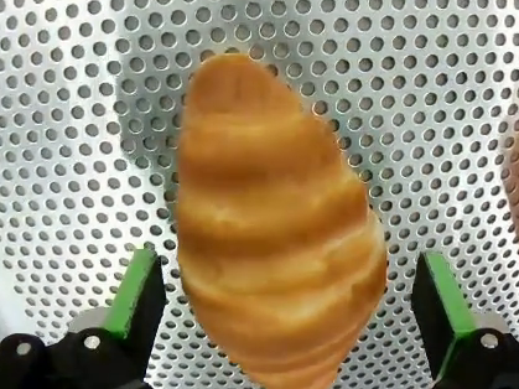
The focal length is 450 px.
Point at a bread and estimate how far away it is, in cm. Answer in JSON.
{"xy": [283, 252], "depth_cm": 12.2}
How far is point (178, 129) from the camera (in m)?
0.152
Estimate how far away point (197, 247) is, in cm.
12.7
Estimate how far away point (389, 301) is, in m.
0.189
